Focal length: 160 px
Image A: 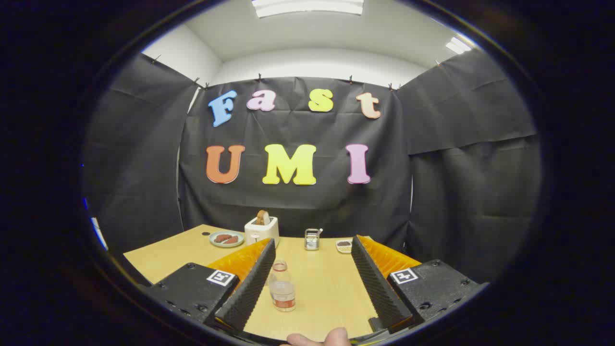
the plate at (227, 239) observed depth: 70.4 cm
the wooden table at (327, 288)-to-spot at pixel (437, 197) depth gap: 34.2 cm
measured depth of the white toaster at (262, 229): 60.9 cm
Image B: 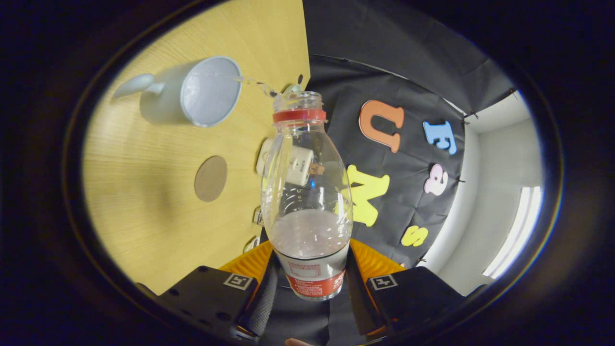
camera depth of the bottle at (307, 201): 8.5 cm
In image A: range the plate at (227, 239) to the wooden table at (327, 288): 59.8 cm
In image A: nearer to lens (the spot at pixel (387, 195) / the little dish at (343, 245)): The little dish at (343, 245)
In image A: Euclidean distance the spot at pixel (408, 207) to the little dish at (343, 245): 58.1 cm
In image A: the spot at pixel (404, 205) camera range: 94.3 cm
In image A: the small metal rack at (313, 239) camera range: 71.3 cm
